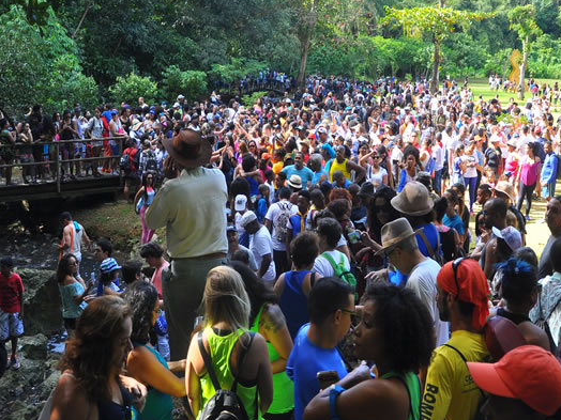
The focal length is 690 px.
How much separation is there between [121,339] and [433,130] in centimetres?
1369

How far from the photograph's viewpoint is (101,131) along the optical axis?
60.5 feet

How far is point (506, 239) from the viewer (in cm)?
555

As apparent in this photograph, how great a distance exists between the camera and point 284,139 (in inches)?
549

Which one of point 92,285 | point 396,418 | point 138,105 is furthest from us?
point 138,105

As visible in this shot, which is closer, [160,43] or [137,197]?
[137,197]

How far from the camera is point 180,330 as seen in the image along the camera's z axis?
16.0ft

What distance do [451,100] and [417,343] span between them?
1116 inches

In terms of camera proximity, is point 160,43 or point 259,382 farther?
point 160,43

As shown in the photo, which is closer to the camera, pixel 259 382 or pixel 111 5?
pixel 259 382

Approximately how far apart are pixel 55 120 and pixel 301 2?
1959cm

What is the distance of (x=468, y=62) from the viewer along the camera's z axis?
55.2m

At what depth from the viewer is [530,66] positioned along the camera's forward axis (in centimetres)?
5495

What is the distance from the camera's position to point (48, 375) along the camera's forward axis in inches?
347

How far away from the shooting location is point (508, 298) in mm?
3184

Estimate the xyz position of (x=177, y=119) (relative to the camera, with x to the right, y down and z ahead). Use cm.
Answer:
(-291, -258, 1980)

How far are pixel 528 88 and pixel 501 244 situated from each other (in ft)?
145

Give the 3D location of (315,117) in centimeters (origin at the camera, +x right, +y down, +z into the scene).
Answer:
(103, -274, 2028)

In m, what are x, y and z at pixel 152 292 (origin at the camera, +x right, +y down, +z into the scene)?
(-0.66, 0.43, 3.65)

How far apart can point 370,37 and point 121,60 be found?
24.6m

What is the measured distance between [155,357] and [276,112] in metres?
17.7

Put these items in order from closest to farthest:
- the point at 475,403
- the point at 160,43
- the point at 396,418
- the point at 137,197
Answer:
the point at 396,418, the point at 475,403, the point at 137,197, the point at 160,43

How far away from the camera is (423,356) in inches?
104
